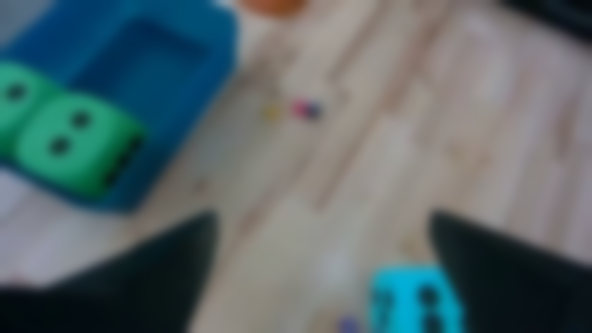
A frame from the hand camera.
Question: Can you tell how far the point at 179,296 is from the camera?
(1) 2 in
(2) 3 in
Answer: 2

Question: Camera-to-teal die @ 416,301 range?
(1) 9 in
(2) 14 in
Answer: 1

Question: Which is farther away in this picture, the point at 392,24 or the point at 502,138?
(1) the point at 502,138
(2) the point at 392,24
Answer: 2

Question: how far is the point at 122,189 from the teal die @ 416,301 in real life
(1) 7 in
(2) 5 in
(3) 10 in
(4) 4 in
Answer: 3

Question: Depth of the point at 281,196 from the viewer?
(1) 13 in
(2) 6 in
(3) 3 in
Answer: 1

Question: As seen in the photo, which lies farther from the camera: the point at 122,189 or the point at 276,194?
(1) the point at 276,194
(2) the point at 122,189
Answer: 1

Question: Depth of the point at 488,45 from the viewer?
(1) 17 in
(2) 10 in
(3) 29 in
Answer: 1

